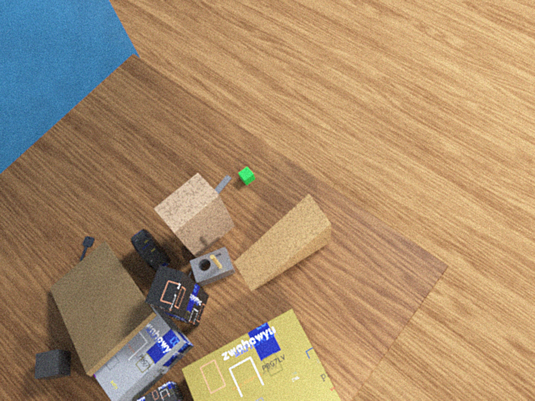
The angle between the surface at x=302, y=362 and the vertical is 90°.
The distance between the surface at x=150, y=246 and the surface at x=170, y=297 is 16.5 cm.
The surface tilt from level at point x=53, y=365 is 2°.
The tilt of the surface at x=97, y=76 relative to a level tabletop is 90°.
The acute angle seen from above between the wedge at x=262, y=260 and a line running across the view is 31°.
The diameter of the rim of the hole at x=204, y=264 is 2.4 cm.
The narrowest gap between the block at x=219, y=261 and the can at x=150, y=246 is 3.7 cm.
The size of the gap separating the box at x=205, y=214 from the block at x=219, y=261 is 1.0 cm.
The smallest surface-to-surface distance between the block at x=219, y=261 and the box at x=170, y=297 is 1.1 cm.
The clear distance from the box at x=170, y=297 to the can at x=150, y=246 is 5.3 cm.
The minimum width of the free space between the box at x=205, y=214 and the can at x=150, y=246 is 3.8 cm.
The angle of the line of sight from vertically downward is 25°.
